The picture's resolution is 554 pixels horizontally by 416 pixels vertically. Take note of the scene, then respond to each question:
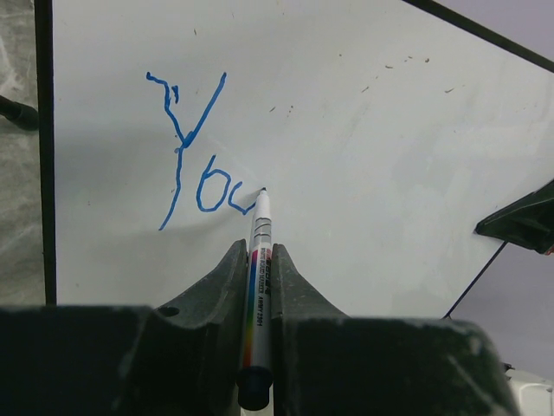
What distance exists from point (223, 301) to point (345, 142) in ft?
0.481

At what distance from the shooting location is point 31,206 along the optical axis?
26.4 cm

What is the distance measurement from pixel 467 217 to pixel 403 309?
0.121 metres

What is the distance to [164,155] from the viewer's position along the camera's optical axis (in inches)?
6.59

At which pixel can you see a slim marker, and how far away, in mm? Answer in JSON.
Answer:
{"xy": [258, 261], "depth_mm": 128}

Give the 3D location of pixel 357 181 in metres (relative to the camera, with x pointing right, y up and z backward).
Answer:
(0.054, 0.019, -0.226)

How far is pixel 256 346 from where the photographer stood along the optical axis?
0.088m

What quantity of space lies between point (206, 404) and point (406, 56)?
192 mm

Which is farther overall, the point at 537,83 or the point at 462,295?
the point at 462,295

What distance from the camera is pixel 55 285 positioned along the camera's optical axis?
0.611 ft

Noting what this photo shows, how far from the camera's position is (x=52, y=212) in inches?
6.43

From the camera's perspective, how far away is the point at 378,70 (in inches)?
7.24

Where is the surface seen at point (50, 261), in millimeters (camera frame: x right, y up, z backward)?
(-119, -27, -177)

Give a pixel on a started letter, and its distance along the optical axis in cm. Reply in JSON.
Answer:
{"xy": [236, 206], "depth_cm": 20.2}

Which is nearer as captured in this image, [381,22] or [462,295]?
[381,22]

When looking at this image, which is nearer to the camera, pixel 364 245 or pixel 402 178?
pixel 402 178

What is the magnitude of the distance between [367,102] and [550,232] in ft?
0.839

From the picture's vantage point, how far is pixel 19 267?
0.246m

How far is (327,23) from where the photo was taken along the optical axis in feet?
0.524
